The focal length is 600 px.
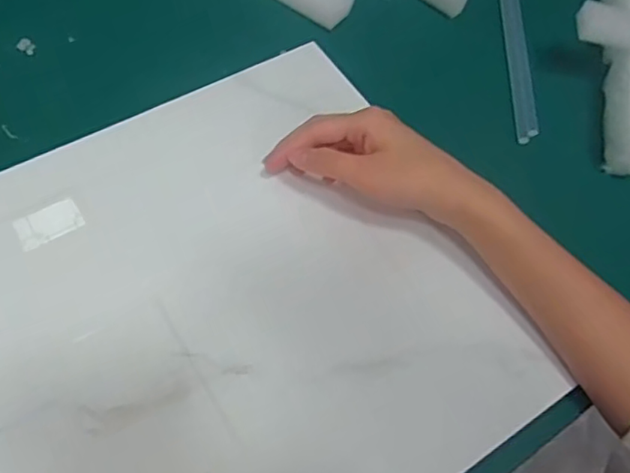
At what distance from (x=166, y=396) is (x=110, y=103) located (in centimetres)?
22.2

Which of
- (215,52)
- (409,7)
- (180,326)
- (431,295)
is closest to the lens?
(180,326)

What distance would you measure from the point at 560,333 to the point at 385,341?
9.8cm

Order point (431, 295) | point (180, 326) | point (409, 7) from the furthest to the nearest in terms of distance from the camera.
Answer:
1. point (409, 7)
2. point (431, 295)
3. point (180, 326)

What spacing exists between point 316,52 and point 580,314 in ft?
0.846

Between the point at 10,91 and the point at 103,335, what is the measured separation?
0.204 m

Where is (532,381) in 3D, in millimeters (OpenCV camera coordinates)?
(123, 83, 376)

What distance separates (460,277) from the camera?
40.4cm

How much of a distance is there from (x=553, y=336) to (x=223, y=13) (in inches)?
13.43

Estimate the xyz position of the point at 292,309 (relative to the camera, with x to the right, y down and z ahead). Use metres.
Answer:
(-0.014, 0.044, 0.368)

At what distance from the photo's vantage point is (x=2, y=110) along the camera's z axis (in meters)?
0.400

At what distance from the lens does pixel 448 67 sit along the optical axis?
52.1 cm

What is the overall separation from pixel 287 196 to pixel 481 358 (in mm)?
152

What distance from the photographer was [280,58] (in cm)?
46.1

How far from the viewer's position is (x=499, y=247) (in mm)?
364

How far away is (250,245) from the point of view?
0.381 meters

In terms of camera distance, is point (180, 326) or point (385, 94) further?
point (385, 94)

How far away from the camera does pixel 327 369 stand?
35.6 centimetres

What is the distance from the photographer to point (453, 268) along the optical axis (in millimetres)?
405

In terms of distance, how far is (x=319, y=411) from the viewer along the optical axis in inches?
13.65

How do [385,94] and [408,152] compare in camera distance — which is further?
[385,94]

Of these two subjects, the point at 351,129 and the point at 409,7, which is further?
the point at 409,7

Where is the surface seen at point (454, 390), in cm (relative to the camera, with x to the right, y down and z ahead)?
(7.7, 8.6, 36.4)
